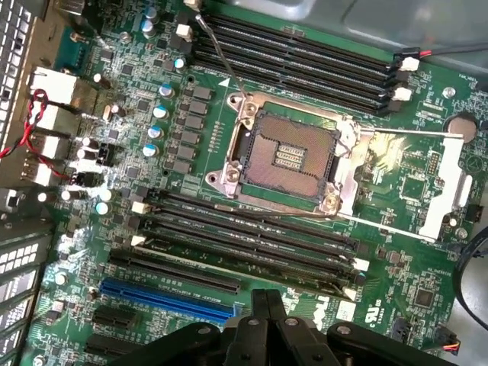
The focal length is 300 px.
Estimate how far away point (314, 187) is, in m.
0.208
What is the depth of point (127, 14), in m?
0.203
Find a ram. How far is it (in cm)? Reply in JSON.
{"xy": [252, 268], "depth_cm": 19.4}
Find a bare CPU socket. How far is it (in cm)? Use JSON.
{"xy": [290, 152], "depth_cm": 20.9}
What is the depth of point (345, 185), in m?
0.201
